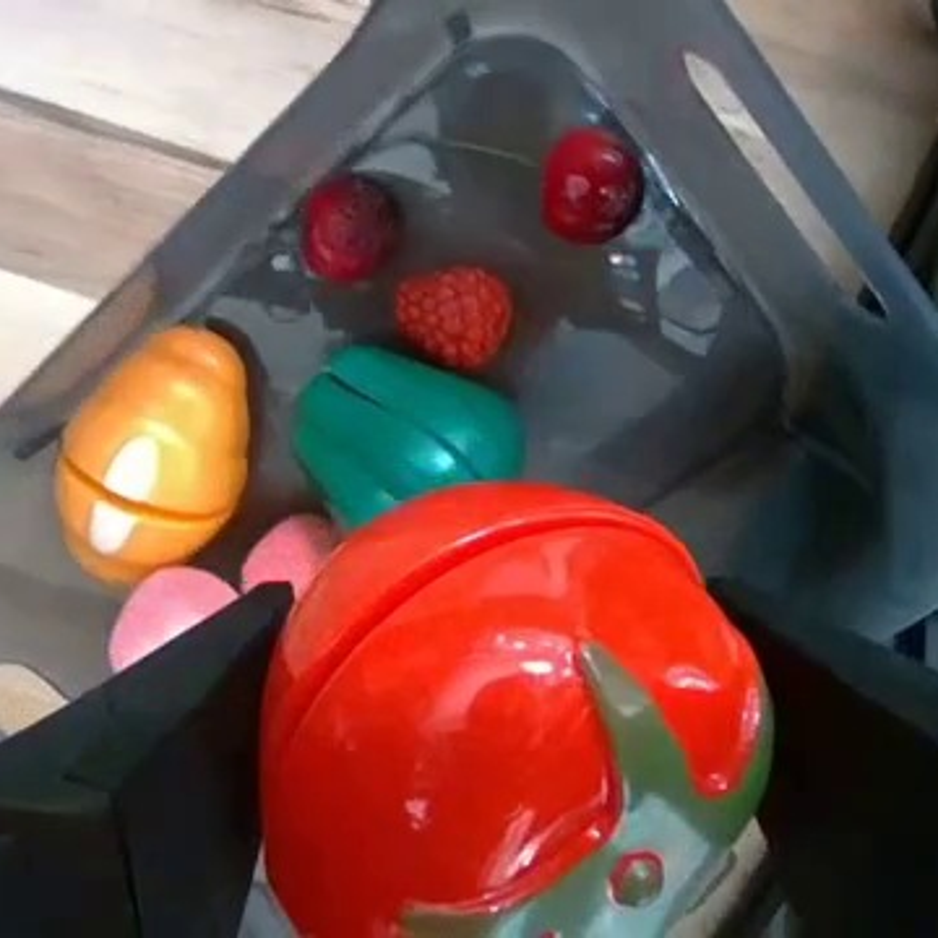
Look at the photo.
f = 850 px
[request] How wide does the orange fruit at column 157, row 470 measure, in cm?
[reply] ~4.4 centimeters
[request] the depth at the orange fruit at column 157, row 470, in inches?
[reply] ~7.7 inches
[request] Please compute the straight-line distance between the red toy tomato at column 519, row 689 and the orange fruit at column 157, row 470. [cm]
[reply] ~14.4 centimeters
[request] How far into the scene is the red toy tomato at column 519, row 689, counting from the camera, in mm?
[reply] ~72 millimeters
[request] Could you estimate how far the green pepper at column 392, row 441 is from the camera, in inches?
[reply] ~7.1 inches
